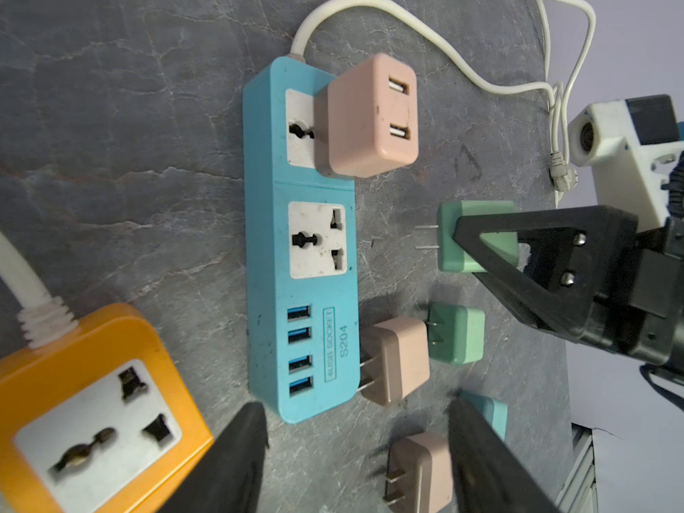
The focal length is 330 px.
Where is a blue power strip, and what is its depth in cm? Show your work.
Pixel: (305, 310)
Endpoints: (246, 241), (355, 238)
Size in pixels = √((355 − 246)² + (241 − 238)²) = 109 px
Actual size ≈ 5.5 cm
Depth = focal length × actual size ÷ size in pixels = 330 × 5.5 ÷ 109 = 16.7 cm
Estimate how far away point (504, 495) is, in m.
0.063
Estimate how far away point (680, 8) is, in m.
0.407
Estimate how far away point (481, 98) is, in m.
0.337
